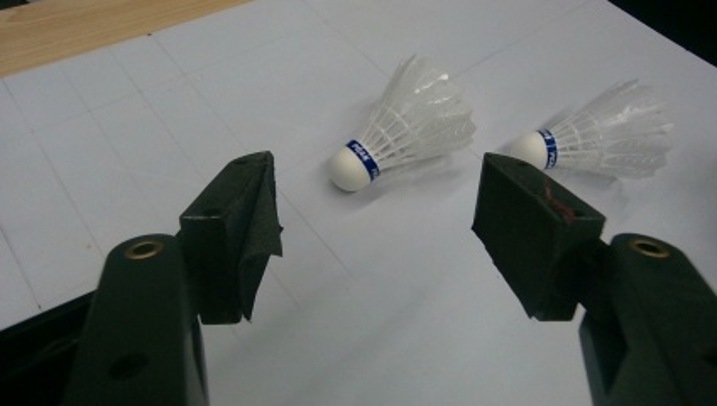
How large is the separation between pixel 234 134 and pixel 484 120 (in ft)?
0.558

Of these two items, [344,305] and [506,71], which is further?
[506,71]

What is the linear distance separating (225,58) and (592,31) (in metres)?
0.330

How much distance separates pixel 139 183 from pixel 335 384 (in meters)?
0.145

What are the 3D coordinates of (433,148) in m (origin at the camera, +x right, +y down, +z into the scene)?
(0.042, -0.030, 0.203)

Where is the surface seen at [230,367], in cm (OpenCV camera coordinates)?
(-5.5, 7.2, 15.8)

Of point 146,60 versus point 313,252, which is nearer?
point 313,252

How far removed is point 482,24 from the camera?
32.1 cm

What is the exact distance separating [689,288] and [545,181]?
0.123 feet

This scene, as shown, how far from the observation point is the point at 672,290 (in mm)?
62

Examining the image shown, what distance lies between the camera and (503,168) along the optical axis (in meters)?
0.098

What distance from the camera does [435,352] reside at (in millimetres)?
174

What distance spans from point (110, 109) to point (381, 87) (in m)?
0.173

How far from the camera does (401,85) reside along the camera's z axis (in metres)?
0.197

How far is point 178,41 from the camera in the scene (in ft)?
0.840

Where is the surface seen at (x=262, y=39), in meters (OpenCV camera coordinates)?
(-0.070, -0.120, 0.269)

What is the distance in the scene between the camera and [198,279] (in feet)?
0.254

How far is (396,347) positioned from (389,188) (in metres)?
0.089

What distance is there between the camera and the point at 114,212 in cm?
18.6

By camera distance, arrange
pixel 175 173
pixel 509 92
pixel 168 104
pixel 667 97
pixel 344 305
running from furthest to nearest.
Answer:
pixel 667 97 > pixel 509 92 > pixel 168 104 > pixel 175 173 > pixel 344 305

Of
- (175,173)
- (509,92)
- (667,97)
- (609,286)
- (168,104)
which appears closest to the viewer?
(609,286)

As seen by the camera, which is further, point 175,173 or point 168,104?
point 168,104

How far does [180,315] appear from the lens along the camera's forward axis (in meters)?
0.058
